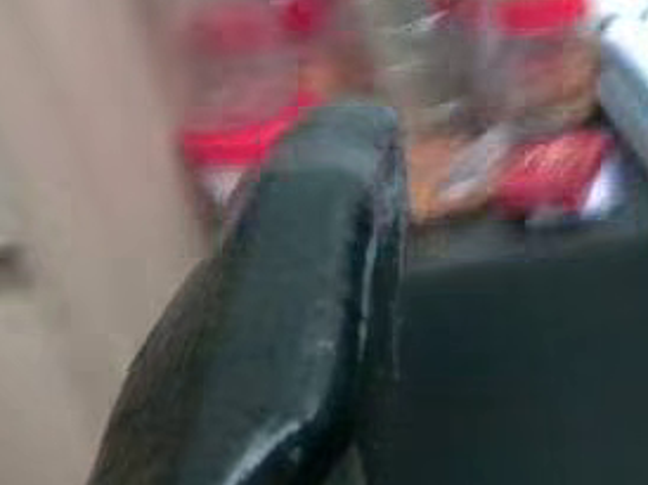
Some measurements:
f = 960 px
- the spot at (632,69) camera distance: 749 mm.
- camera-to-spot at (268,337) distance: 61 mm.
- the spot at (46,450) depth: 544 mm.
